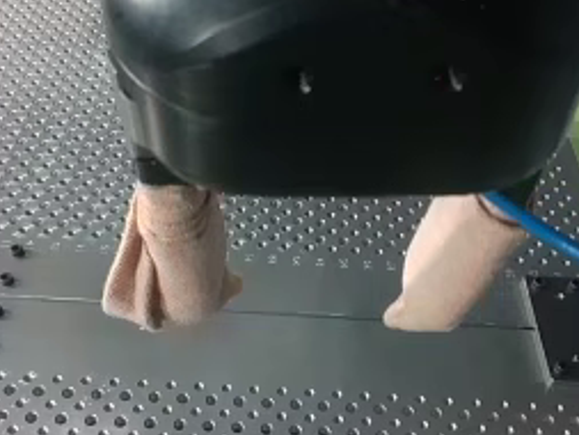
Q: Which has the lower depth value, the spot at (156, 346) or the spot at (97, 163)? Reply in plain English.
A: The spot at (156, 346) is in front.
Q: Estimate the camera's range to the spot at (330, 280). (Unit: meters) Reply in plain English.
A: It's roughly 0.565 metres from the lens.
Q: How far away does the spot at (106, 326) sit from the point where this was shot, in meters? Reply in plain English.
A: 0.518 metres, roughly.
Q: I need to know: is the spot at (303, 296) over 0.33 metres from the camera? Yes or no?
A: yes
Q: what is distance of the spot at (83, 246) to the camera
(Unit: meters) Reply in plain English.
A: Around 0.570 metres.
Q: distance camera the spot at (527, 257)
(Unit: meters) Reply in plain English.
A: 0.598 metres from the camera.
